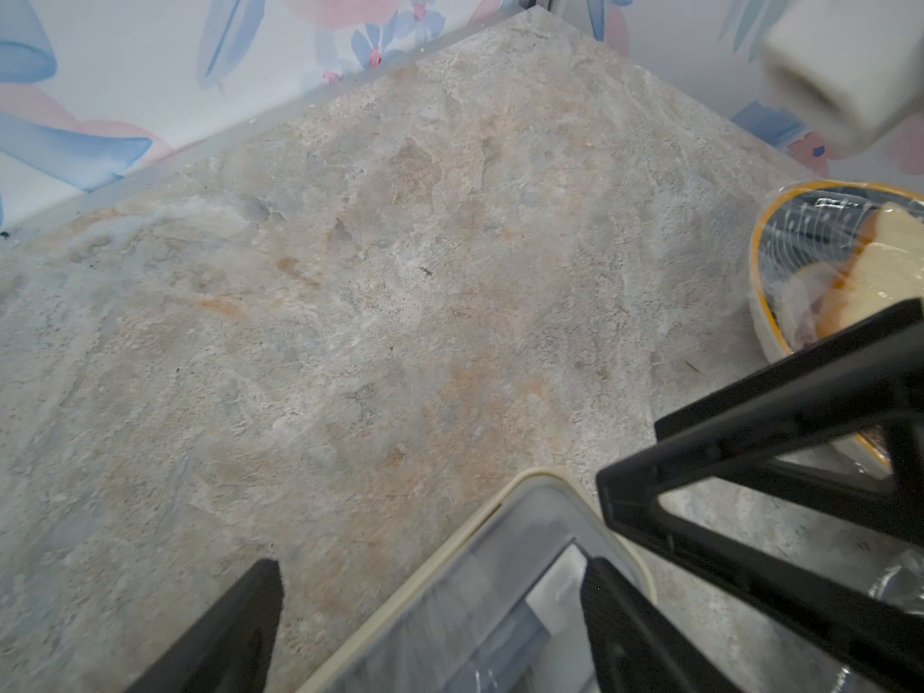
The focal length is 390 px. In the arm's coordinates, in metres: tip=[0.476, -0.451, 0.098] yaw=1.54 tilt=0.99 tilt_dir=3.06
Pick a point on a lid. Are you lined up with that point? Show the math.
Lid: pixel (494, 576)
Where the gripper would land if lowered vertically: (421, 579)
Error right in the picture: about 0.019 m
Error up in the picture: about 0.000 m
Picture right, in the arm's axes = (cos(yaw), sin(yaw)) = (cos(1.54), sin(1.54)) = (0.031, 1.000)
Picture up, in the arm's axes = (-sin(yaw), cos(yaw)) = (-1.000, 0.031)
Move = error right * picture right + error up * picture up = 0.019 * (0.031, 1.000) + 0.000 * (-1.000, 0.031) = (0.001, 0.019) m
New position = tip + move = (0.476, -0.451) + (0.001, 0.019) = (0.477, -0.432) m
Length of the move = sqrt(0.001^2 + 0.019^2) = 0.019 m
Lined up (within 0.02 m)? 0.019 < 0.02, so yes
